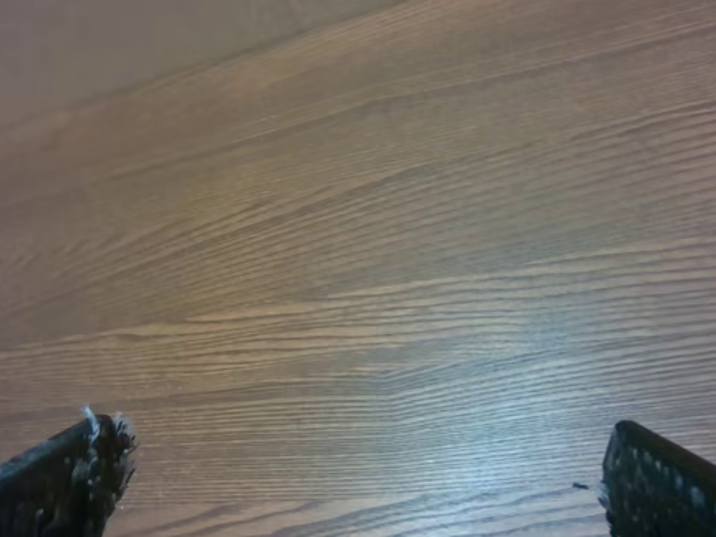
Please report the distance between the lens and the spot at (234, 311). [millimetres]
About 454 millimetres.
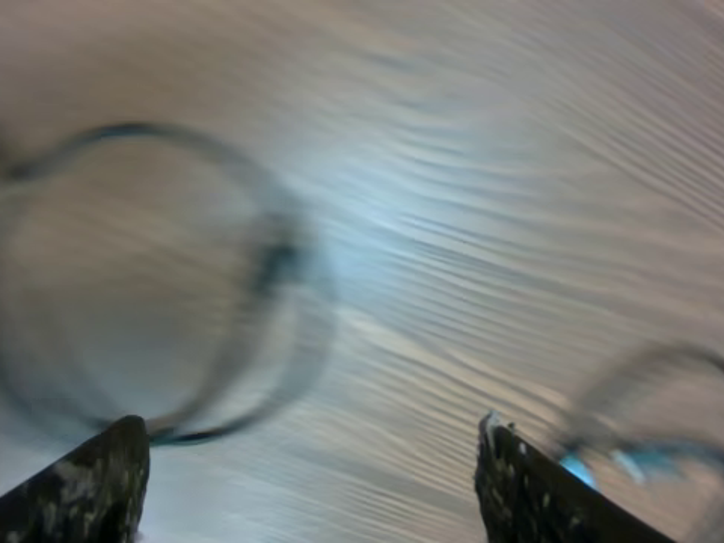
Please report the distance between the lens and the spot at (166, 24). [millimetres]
About 200 millimetres.
